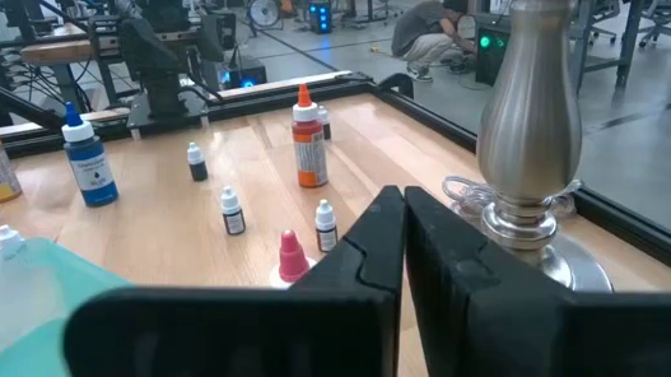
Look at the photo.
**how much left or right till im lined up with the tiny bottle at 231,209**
Left: 13.6 cm.

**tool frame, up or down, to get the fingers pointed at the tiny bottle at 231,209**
Down.

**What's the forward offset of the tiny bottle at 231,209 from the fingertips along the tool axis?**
25.8 cm.

